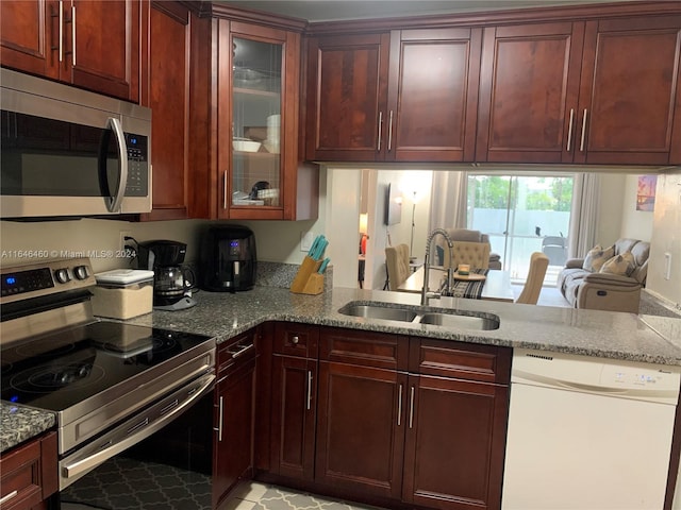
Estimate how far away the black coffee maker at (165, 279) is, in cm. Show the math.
Edges: (165, 240), (165, 310)
True span ≈ 33.4 cm
Span in the image = 310 - 240 = 70 px
Focal length ≈ 500 px
Depth = focal length · true span / span in the image = 500 · 33.4 / 70 = 238.6 cm
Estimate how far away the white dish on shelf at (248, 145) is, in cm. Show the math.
Edges: (232, 144), (260, 147)
True span ≈ 14.7 cm
Span in the image = √((260 - 232)² + (147 - 144)²) = 28 px
Depth = focal length · true span / span in the image = 500 · 14.7 / 28 = 262.5 cm
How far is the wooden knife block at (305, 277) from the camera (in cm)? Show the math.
Edges: (307, 255), (307, 294)
True span ≈ 21.7 cm
Span in the image = 294 - 255 = 39 px
Depth = focal length · true span / span in the image = 500 · 21.7 / 39 = 278.2 cm
